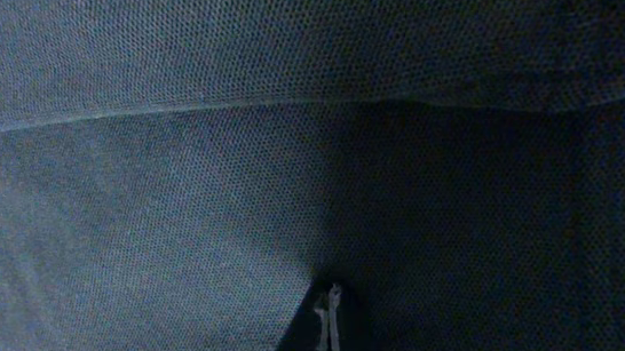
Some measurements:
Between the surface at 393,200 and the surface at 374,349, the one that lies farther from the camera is the surface at 393,200.
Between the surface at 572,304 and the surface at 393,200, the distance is 4.2 cm.
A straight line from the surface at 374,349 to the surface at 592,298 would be 4.7 cm long.
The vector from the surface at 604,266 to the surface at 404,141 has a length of 4.7 cm.
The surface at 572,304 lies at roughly 7.4 cm from the camera.
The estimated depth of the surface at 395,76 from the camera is 7.0 cm.
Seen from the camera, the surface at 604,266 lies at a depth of 7.0 cm.
